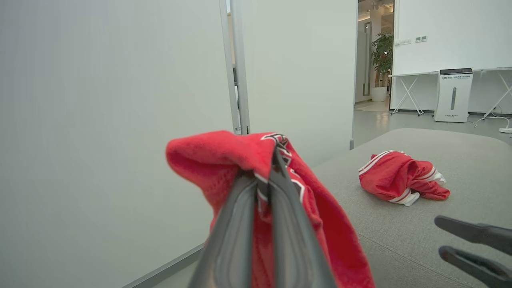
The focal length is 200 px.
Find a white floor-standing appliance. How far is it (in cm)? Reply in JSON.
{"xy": [454, 94], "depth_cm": 230.3}
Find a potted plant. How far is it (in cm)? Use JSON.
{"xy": [383, 48], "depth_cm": 399.7}
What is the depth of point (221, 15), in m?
0.66
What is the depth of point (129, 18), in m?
0.50
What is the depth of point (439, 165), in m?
0.59
